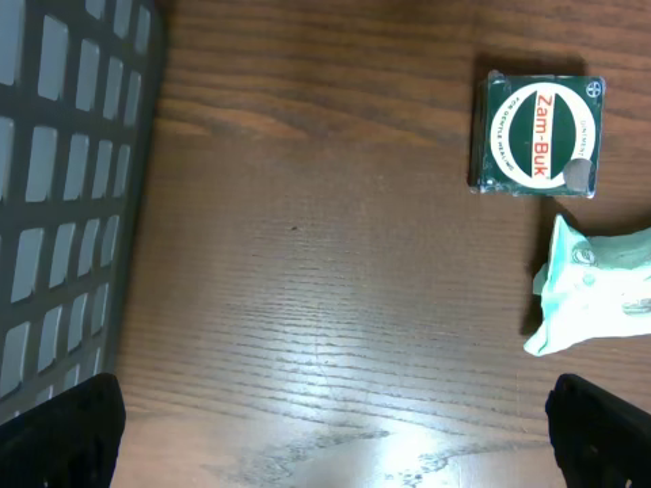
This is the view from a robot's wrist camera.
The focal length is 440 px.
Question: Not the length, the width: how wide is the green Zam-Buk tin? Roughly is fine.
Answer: 6cm

